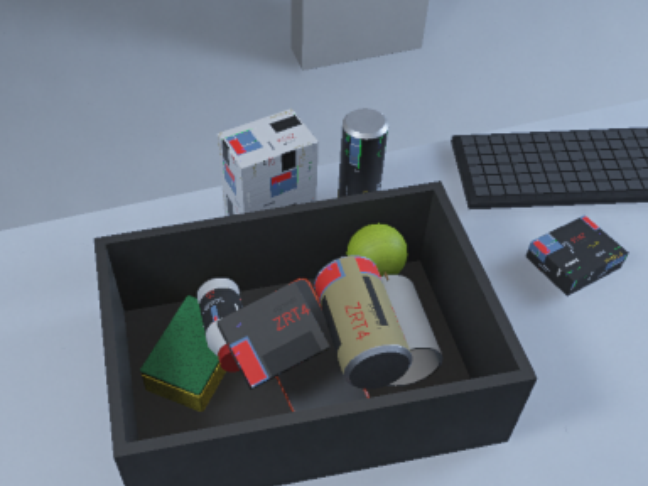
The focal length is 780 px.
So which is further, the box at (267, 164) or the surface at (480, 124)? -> the surface at (480, 124)
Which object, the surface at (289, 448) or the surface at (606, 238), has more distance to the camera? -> the surface at (606, 238)
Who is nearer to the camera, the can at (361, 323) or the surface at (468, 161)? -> the can at (361, 323)
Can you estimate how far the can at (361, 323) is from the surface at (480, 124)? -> about 148.3 cm
